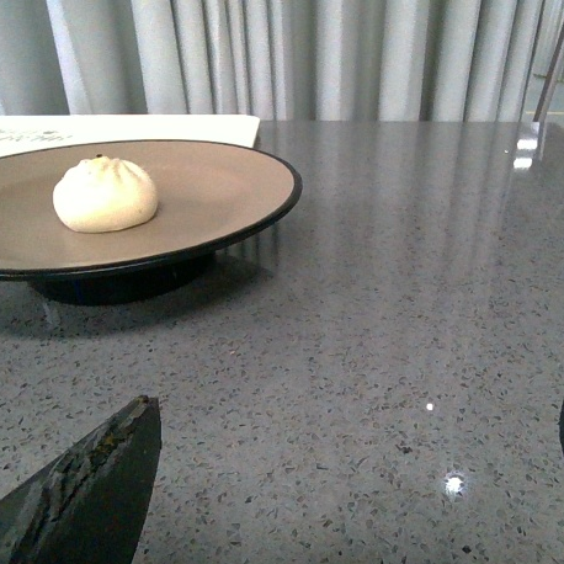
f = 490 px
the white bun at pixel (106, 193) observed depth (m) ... 0.273
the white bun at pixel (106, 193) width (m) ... 0.056
